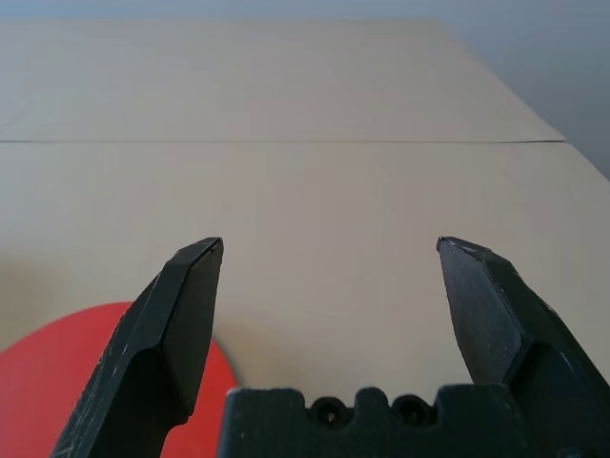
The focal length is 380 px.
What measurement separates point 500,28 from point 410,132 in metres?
0.454

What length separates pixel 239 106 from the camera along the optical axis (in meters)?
0.445

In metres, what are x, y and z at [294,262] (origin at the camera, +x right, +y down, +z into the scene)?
(-0.003, 0.023, 0.255)

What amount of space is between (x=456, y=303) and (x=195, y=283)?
74mm

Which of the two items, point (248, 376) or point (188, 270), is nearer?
point (188, 270)

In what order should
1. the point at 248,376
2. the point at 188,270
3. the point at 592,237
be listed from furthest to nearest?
the point at 592,237 > the point at 248,376 > the point at 188,270

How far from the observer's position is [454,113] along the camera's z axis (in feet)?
1.395

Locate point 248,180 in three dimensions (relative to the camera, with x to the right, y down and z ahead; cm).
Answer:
(-4.6, -4.3, 33.4)

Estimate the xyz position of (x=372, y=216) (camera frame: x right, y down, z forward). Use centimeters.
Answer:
(5.7, -1.0, 29.4)

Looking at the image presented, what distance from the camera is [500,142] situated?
14.93 inches

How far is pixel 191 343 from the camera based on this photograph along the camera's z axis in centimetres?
8.7

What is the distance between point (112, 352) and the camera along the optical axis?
69 millimetres

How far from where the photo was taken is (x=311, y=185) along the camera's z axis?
32.8 centimetres

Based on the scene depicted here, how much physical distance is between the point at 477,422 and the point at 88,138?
0.435 metres

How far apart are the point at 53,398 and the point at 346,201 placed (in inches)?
9.00

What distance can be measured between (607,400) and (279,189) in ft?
0.907

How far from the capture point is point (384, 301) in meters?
0.230

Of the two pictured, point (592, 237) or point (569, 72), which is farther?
point (569, 72)

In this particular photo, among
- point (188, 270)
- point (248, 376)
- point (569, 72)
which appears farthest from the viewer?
point (569, 72)

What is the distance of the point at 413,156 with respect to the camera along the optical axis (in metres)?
0.363

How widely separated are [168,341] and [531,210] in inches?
12.25

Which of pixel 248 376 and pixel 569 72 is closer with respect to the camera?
pixel 248 376

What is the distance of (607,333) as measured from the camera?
0.692 feet
